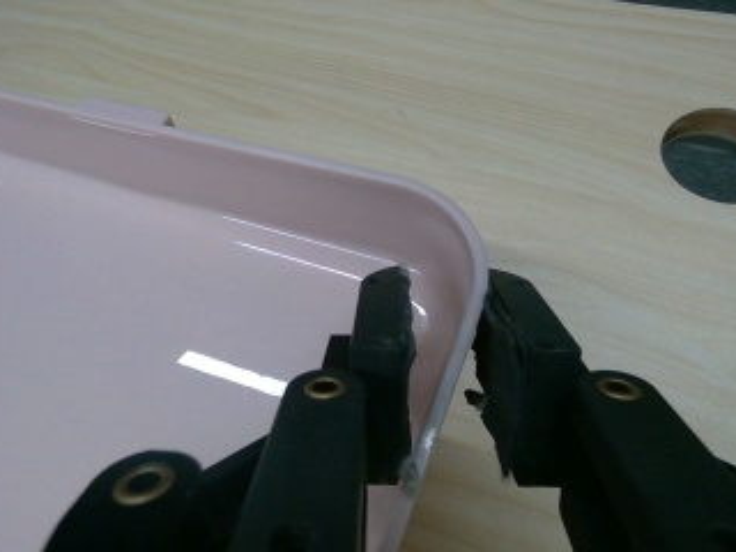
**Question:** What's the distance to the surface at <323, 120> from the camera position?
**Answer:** 253 mm or so.

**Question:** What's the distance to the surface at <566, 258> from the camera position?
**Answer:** 196 mm or so.

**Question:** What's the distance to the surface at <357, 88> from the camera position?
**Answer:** 257 mm or so.

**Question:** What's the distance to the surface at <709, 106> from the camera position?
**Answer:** 212 mm or so.

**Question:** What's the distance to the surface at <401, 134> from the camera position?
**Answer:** 239 mm or so.

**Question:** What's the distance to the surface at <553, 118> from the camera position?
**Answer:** 225 mm or so.

